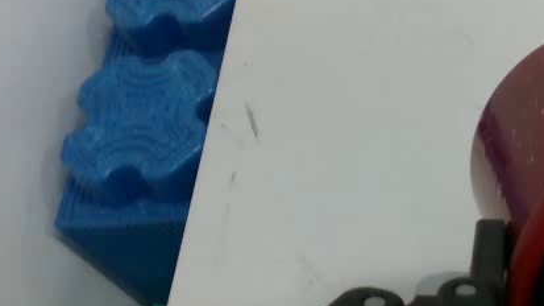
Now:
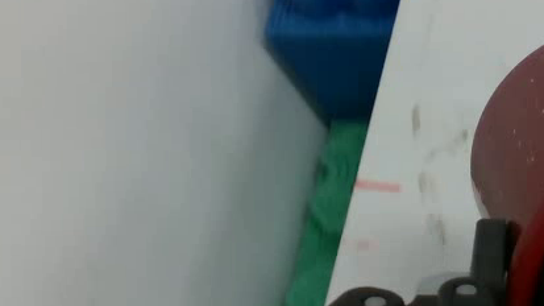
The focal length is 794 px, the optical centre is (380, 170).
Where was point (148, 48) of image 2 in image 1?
out of view
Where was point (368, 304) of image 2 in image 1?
on the gripper
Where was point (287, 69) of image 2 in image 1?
[91, 257]
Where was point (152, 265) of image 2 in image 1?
out of view
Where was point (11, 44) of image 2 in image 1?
out of view
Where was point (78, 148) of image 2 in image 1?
out of view
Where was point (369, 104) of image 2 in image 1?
hidden
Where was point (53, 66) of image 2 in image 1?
out of view
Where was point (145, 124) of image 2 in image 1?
out of view
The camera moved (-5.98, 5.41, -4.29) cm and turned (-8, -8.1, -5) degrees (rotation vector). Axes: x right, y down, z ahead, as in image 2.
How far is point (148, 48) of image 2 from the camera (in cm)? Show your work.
Match in image 1: out of view, so can't triangulate
Depth ≈ 56.0 cm
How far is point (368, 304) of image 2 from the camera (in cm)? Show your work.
Match in image 1: it moves with the camera, so can't triangulate
Depth ≈ 14.4 cm
